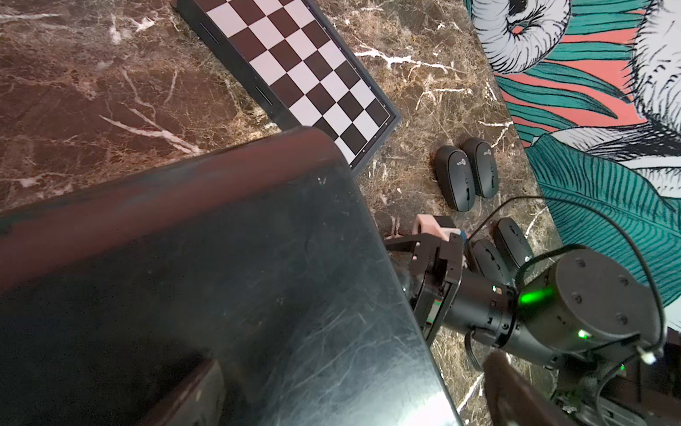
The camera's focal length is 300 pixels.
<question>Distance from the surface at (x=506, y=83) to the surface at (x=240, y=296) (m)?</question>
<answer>0.737 m</answer>
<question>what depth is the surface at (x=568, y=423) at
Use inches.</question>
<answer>2.6 in</answer>
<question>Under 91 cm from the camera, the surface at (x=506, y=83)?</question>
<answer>yes</answer>
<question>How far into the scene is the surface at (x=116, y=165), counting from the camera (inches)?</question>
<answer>10.2 in</answer>
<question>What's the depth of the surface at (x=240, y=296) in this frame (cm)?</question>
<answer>11.0 cm</answer>
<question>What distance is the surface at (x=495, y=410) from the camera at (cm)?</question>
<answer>8.8 cm</answer>
